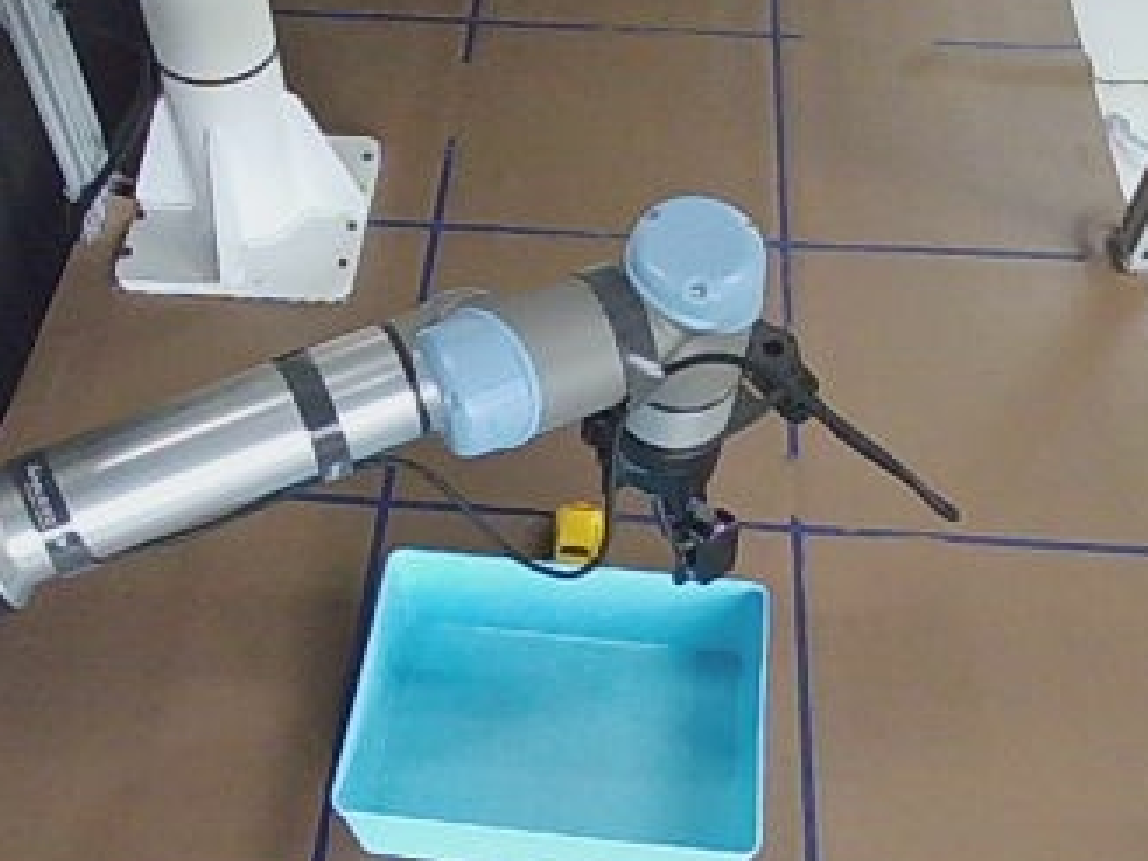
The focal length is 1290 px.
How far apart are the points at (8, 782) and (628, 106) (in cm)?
107.3
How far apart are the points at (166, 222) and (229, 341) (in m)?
0.191
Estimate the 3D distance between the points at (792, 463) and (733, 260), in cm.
62.3
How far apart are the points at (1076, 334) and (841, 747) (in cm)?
58.5
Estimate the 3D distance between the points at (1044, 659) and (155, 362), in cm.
92.9
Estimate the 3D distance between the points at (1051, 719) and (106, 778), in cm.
81.0
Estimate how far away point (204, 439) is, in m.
0.760
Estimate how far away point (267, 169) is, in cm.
137.7
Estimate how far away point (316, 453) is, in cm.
78.5
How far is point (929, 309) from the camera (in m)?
1.407
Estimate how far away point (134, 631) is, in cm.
116.9
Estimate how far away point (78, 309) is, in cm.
140.2
